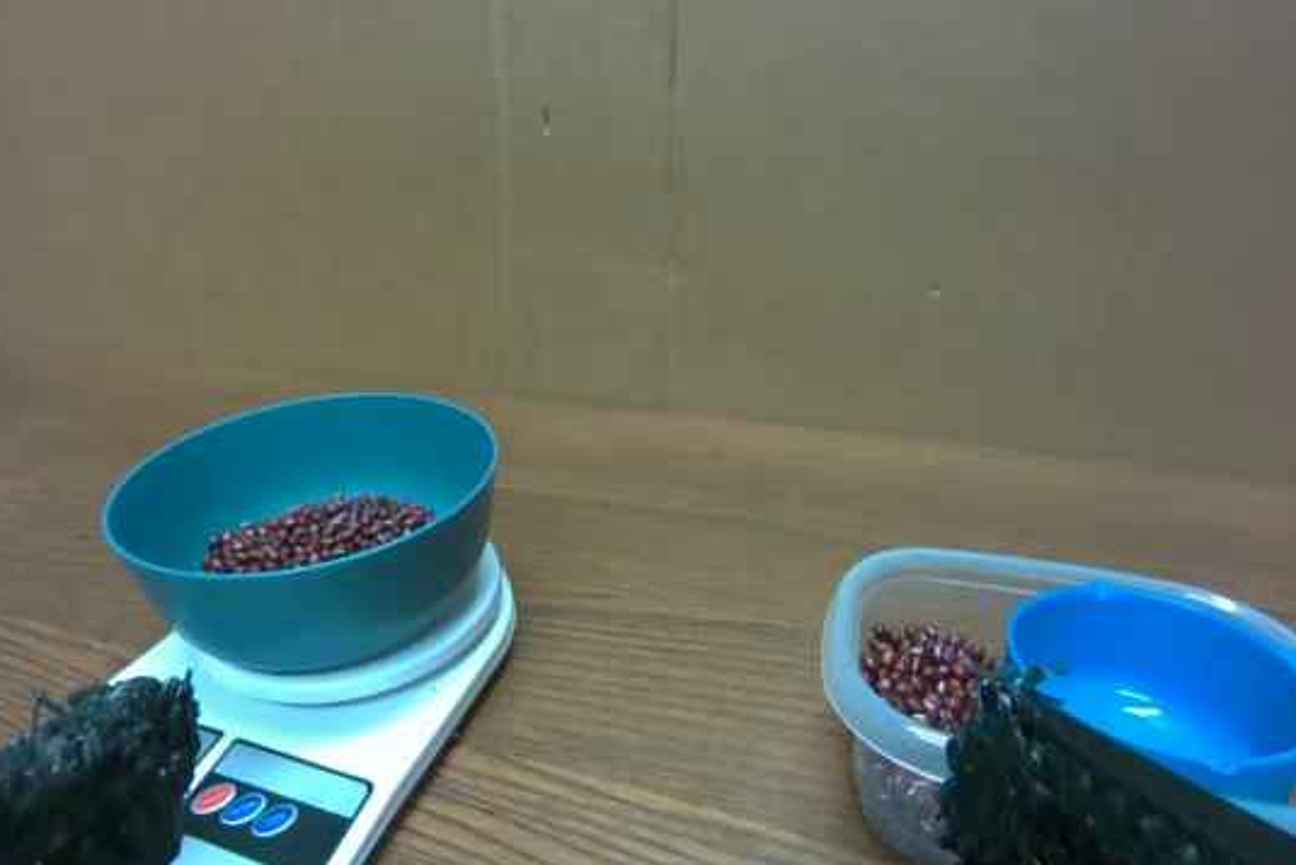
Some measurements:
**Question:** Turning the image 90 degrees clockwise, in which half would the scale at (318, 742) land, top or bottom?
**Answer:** top

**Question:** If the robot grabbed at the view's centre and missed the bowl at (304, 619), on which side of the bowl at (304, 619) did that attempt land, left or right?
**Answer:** right

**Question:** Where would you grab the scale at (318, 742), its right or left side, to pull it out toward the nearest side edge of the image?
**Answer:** left

